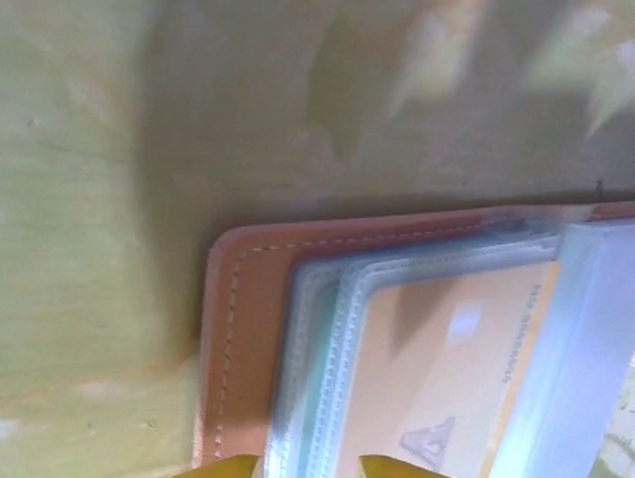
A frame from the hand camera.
### Kindly provide the distance between the spot at (475, 452) and the spot at (468, 196). Give it in metres.
0.069

### Can you tell how far the spot at (246, 199) is from the camera? Give it in metres.
0.083

### Work out how far the spot at (564, 227) is from the camera's viewpoint. Give it in metres.
0.129

### What distance separates the spot at (59, 376) from the spot at (4, 397)? Give it in metres.
0.007

### distance camera the spot at (475, 452)
Give it in metres.
0.139

